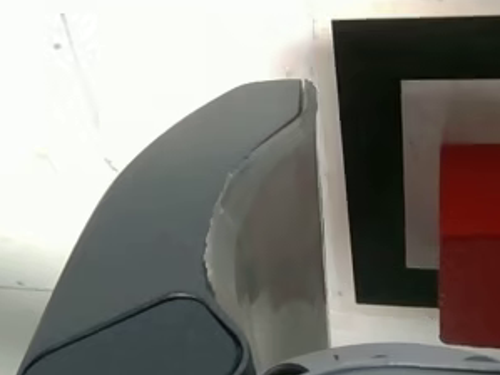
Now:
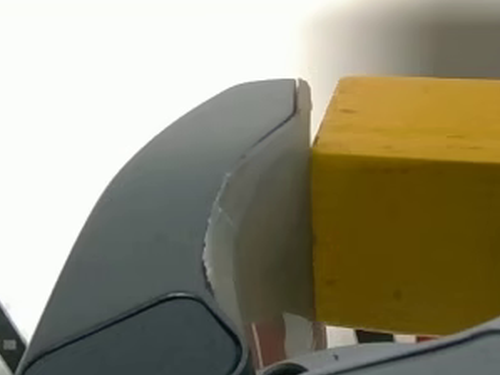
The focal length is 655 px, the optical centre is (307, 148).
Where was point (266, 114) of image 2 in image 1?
moved
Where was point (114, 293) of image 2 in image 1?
on the gripper
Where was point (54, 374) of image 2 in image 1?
on the gripper
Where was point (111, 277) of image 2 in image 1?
on the gripper
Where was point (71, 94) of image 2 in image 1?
out of view
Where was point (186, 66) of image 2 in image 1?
out of view
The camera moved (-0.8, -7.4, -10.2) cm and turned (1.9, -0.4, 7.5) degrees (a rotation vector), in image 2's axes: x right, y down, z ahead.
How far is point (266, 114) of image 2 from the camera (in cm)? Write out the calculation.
Same point in image 1: it moved, so can't triangulate
Depth by eye ≈ 10.5 cm
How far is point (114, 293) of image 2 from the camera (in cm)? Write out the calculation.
Same point in image 1: it moves with the camera, so can't triangulate
Depth by eye ≈ 7.6 cm
